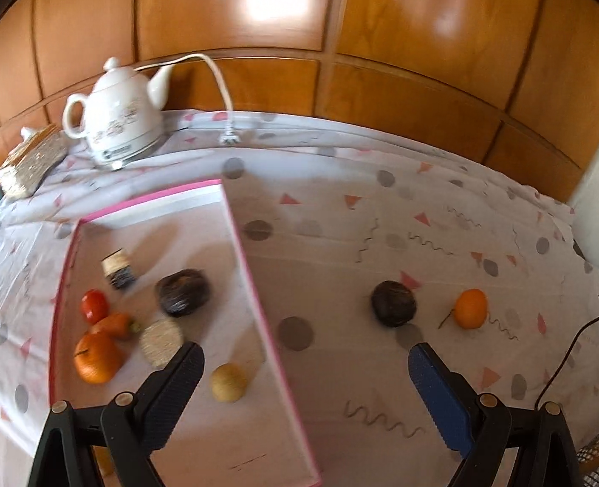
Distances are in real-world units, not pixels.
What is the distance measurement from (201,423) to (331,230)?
23.0cm

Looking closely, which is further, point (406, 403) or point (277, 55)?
point (277, 55)

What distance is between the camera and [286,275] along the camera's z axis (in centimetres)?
24.2

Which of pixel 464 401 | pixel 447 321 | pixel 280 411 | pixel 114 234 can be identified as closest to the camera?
pixel 464 401

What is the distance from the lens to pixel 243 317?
0.20 m

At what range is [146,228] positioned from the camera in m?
0.26

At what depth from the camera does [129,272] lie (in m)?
0.20

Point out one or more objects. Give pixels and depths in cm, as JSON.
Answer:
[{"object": "small orange", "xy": [470, 309], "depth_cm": 20.6}, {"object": "dark round fruit", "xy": [183, 293], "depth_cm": 18.2}, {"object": "tomato", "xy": [94, 305], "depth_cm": 17.0}, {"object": "tablecloth", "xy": [350, 236], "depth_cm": 29.1}]

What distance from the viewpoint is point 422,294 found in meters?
0.24

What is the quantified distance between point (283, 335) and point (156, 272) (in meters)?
0.14

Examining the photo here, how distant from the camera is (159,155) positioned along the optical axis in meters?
0.35

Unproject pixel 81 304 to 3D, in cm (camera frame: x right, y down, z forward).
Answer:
(-19.6, 4.8, 16.8)

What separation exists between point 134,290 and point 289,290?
0.485 ft

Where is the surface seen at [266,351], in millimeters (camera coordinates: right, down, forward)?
(-26, 81, 184)

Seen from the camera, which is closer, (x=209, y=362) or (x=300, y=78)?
(x=209, y=362)

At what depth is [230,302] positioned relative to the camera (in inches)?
8.31

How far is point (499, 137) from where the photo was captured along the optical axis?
41.5 cm

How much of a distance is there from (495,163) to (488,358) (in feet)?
1.59
